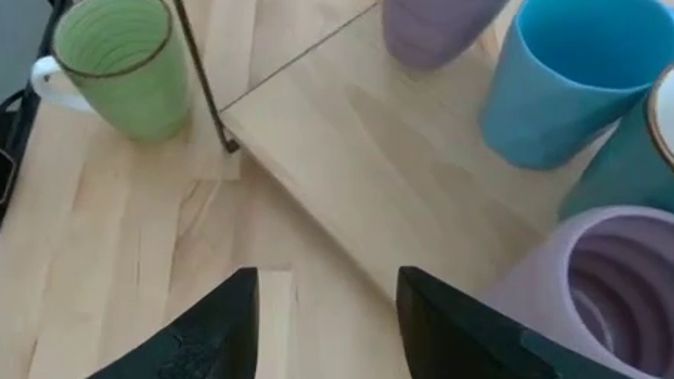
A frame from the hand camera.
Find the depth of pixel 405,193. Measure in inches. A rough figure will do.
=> 14 in.
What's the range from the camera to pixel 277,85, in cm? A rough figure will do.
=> 39 cm.
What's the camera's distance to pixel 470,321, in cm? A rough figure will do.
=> 8 cm.
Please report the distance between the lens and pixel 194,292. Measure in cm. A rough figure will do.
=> 35 cm.
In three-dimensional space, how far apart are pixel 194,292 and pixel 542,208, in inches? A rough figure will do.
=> 10 in.
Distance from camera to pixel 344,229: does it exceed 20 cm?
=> Yes.
